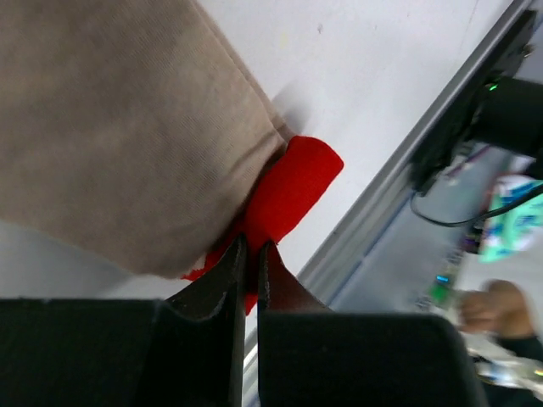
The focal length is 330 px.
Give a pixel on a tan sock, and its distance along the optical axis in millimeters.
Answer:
(109, 127), 97 millimeters

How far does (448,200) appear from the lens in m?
0.463

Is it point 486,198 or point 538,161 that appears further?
point 486,198

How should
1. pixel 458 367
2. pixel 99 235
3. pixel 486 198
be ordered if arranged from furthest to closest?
pixel 486 198 > pixel 99 235 > pixel 458 367

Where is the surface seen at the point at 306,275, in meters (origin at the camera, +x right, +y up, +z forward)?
(0.027, -0.052, 0.248)

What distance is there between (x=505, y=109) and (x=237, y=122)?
27.9 centimetres

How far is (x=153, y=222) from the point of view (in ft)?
0.383

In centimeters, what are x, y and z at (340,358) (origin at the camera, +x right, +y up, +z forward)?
(0.7, -1.4, 3.1)

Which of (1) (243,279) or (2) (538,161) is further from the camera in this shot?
(2) (538,161)

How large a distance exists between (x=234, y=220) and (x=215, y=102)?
51 millimetres

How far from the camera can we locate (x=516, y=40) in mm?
311

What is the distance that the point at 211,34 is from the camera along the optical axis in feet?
0.354

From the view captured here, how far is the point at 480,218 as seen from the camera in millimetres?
682

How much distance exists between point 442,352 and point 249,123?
0.112 m

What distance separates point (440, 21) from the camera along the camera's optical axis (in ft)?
0.707

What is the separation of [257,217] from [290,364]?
11.0 centimetres

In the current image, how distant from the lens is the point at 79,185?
9.7 centimetres

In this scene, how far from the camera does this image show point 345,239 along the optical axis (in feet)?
0.881
